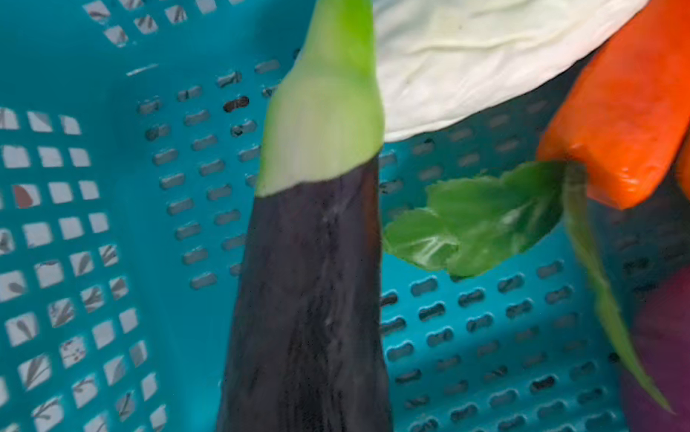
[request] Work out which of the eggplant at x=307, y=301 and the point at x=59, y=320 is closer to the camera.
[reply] The eggplant at x=307, y=301
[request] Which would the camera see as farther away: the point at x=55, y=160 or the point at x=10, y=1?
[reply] The point at x=55, y=160
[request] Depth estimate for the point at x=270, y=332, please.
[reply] ~85 mm
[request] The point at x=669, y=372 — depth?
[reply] ~150 mm
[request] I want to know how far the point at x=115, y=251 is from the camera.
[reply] ~165 mm
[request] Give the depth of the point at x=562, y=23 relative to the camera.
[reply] ~149 mm
